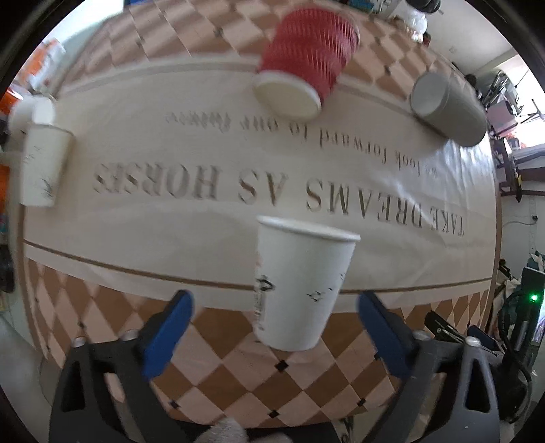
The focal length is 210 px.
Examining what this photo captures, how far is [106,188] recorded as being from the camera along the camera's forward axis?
0.158m

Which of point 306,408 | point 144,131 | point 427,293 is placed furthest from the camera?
point 427,293

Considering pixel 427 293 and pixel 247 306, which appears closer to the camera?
pixel 247 306

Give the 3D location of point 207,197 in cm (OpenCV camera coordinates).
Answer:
(-5.8, -2.9, 17.3)

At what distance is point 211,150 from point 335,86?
0.159 metres

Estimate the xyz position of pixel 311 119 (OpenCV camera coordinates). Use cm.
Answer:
(3.8, -11.1, 18.6)

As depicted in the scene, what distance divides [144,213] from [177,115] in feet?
0.330

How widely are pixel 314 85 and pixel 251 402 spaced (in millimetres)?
314

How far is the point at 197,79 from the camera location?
0.170m

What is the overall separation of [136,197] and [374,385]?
0.355m

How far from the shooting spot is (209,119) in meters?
0.173

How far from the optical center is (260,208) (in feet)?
0.588

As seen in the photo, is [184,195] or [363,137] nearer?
[184,195]

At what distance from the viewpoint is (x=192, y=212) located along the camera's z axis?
0.171 meters

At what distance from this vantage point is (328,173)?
0.188 metres

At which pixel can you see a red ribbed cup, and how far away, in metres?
(307, 58), 0.121 metres

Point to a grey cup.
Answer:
[450, 109]

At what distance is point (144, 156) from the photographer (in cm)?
16.4

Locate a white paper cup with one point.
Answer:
(296,286)

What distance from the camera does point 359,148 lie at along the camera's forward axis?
193 millimetres
